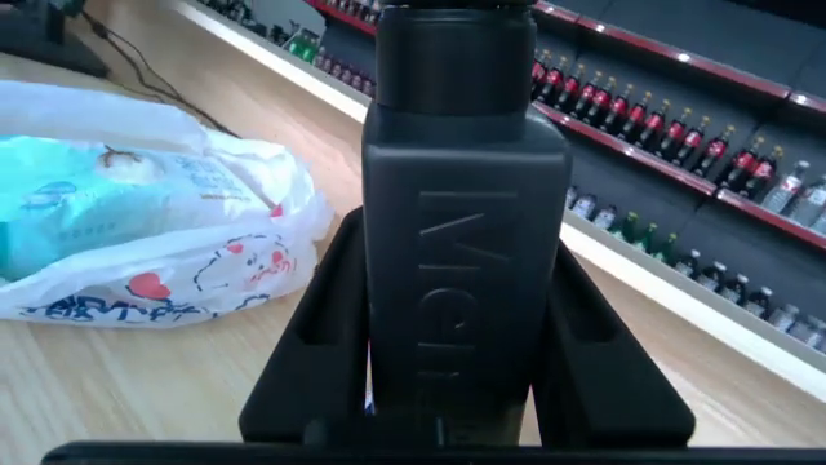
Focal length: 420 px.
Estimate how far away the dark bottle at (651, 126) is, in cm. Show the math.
True span: about 24.1 cm
Edge pixels: (641, 148), (666, 99)
Span in the image = sqrt((666 - 641)^2 + (148 - 99)^2) = 55 px
Distance = focal length * true span / span in the image = 420 * 24.1 / 55 = 184.0 cm
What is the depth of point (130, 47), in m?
0.88
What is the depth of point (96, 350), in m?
0.24
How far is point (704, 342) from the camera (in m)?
0.41
